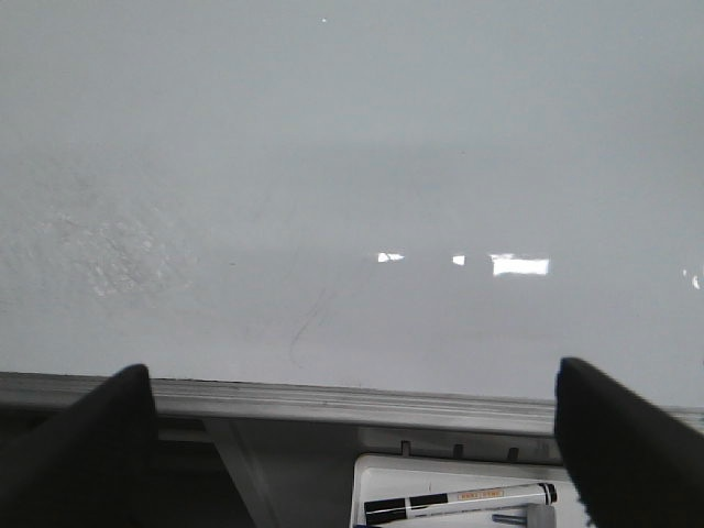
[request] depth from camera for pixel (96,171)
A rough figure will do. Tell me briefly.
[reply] Roughly 32 cm.
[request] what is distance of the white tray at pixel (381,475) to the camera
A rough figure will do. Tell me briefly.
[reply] Maybe 42 cm.
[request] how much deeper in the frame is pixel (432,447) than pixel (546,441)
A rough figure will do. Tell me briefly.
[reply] Approximately 12 cm.
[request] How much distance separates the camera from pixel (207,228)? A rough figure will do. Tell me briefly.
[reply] Roughly 31 cm.
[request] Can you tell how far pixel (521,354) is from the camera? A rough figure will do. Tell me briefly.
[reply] Its depth is about 29 cm.
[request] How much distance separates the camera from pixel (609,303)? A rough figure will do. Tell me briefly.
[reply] 28 cm from the camera.
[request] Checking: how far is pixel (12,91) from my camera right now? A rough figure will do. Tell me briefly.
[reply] Estimated at 32 cm.
